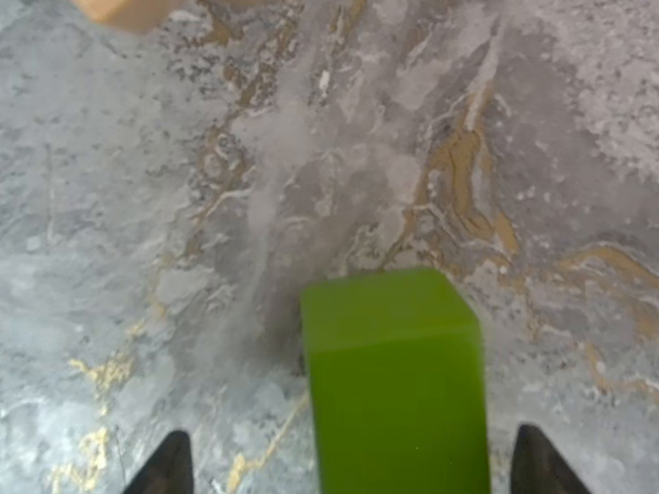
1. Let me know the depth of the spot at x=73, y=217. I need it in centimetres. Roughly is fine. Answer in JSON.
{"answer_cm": 11}
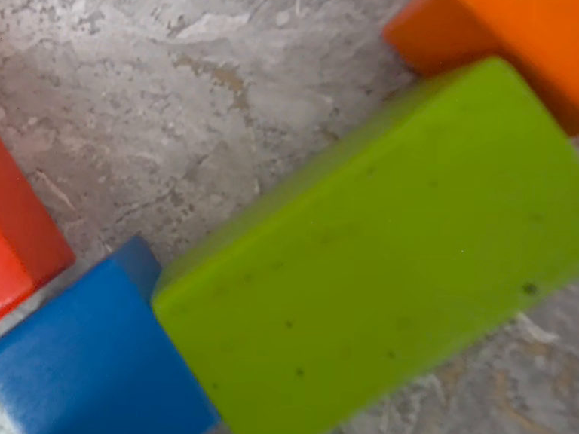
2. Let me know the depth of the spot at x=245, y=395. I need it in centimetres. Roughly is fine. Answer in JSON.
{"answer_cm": 9}
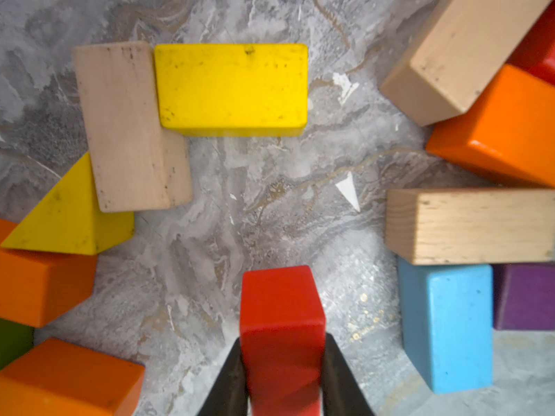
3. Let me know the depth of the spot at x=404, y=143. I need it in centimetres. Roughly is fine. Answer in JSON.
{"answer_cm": 12}
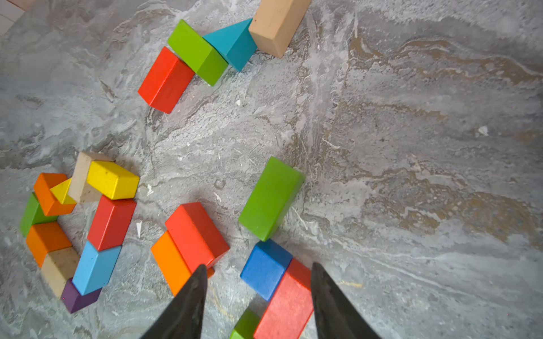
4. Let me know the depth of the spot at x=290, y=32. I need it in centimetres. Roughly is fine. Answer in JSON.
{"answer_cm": 18}
